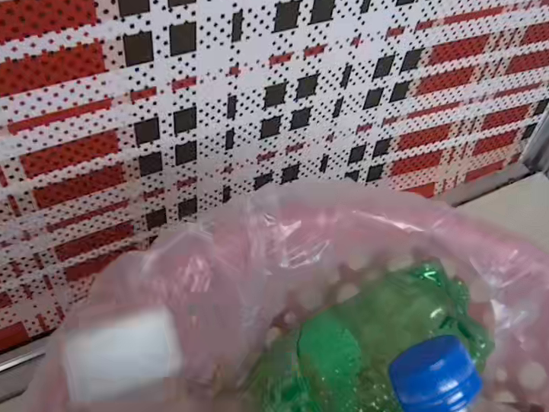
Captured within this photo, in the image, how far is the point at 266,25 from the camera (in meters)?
0.37

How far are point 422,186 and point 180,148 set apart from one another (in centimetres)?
34.6

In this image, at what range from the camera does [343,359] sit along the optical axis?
0.690 ft

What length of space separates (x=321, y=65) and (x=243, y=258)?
0.868 ft

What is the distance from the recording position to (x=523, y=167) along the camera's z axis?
0.65m

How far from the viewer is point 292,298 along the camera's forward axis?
22.6 centimetres

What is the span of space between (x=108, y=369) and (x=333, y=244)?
104mm

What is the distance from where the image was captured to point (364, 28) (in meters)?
0.42

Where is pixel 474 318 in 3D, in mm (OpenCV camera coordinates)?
(93, 50, 237)

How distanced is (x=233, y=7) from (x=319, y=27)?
0.258 ft

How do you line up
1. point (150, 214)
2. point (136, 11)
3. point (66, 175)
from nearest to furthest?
point (136, 11), point (66, 175), point (150, 214)

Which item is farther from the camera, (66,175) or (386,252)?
(66,175)

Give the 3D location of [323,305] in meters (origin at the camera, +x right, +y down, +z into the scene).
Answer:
(0.022, 0.044, 0.234)

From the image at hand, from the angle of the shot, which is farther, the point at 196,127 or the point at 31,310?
the point at 31,310

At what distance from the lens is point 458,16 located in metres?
0.47

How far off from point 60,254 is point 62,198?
0.06m

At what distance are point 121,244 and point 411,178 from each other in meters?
0.35

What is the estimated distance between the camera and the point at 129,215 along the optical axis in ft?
1.44

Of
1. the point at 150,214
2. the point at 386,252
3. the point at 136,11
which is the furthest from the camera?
the point at 150,214

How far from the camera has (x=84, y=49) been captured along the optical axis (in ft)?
1.03

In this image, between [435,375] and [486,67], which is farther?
[486,67]

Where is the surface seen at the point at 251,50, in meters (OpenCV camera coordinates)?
(-0.017, -0.104, 0.383)

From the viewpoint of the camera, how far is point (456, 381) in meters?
0.17
